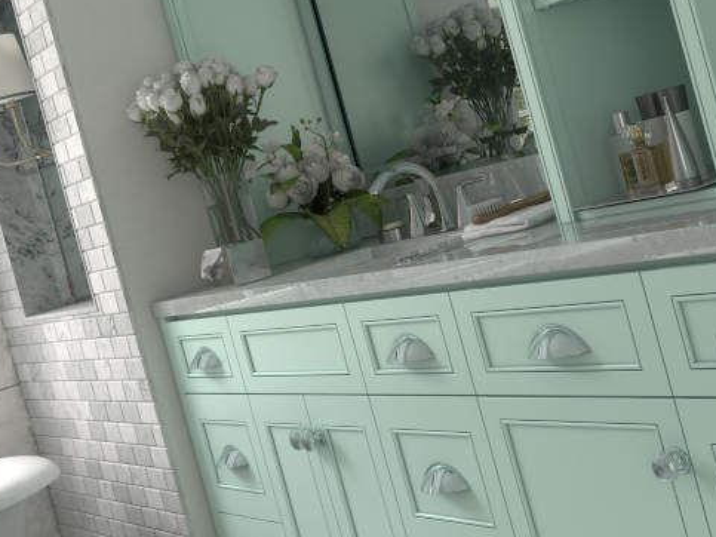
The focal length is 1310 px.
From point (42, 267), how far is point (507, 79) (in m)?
2.00

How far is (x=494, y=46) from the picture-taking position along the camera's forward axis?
11.1ft

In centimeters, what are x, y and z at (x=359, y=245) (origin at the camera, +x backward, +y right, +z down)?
(-385, 0, -7)

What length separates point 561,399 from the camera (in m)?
2.38

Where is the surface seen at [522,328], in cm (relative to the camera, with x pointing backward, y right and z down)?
(-243, 30, 11)

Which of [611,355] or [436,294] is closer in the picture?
[611,355]

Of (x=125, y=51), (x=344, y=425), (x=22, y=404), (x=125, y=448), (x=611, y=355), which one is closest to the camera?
(x=611, y=355)

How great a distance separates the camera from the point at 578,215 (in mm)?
2650

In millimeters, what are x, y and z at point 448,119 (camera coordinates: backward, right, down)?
(-3622, 251, -413)

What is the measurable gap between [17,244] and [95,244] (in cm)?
82

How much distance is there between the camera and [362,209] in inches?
154

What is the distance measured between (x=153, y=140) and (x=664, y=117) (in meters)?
1.79

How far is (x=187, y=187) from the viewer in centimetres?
391

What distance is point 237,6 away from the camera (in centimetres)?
397

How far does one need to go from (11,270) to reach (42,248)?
0.43 feet

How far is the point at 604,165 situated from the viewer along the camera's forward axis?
106 inches

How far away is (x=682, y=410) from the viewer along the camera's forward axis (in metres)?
2.13

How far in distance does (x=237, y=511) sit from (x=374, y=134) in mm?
1165

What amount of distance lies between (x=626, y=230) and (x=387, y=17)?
1.69 meters

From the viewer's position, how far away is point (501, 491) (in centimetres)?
262

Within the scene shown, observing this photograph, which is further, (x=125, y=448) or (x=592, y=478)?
(x=125, y=448)

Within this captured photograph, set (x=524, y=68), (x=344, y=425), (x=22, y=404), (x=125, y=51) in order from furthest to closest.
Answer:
1. (x=22, y=404)
2. (x=125, y=51)
3. (x=344, y=425)
4. (x=524, y=68)

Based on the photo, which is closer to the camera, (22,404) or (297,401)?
(297,401)
